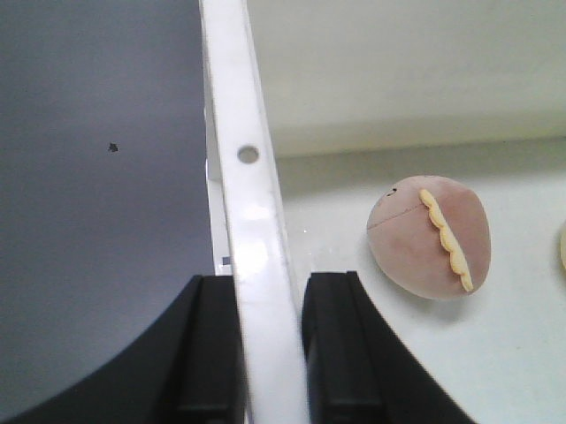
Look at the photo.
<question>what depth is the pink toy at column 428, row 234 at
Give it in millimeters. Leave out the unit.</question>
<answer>283</answer>
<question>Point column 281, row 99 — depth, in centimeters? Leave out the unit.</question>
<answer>28.8</answer>
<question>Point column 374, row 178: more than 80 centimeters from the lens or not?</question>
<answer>no</answer>
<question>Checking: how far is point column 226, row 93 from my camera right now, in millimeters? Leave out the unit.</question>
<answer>123</answer>
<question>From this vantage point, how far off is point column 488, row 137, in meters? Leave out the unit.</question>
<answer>0.402</answer>
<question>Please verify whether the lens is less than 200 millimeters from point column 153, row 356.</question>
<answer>yes</answer>
